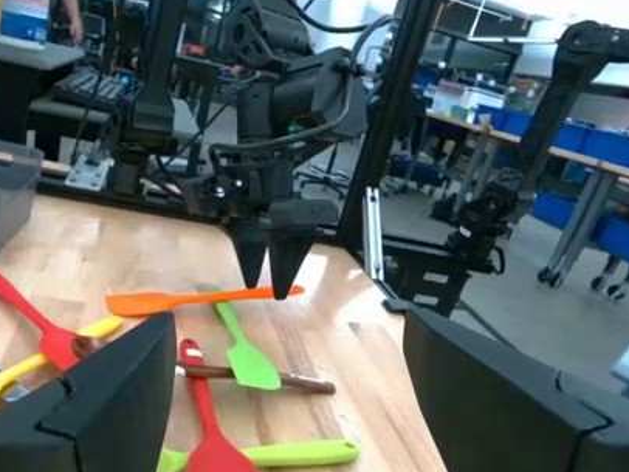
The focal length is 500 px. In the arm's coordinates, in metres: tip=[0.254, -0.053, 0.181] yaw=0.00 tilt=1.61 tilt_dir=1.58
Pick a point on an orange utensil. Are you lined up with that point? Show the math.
Orange utensil: at (129, 304)
Where the gripper would land if lowered straight down: below the picture
Offset right in the picture ≈ -0.080 m
Offset up in the picture ≈ 0.335 m
Picture right, in the arm's axes = (cos(yaw), sin(yaw)) = (cos(0.00), sin(0.00)) = (1.000, 0.000)
Picture up, in the arm's axes = (-sin(yaw), cos(yaw)) = (0.000, 1.000)
Move = offset right × picture right + offset up × picture up = -0.080 × (1.000, 0.000) + 0.335 × (0.000, 1.000) = (-0.080, 0.335) m
New position = tip + move = (0.254, -0.053) + (-0.080, 0.335) = (0.174, 0.282) m
Length of the move = √((-0.080)² + 0.335²) = 0.344 m
Lined up (within 0.02 m)? 0.344 ≥ 0.02, so no
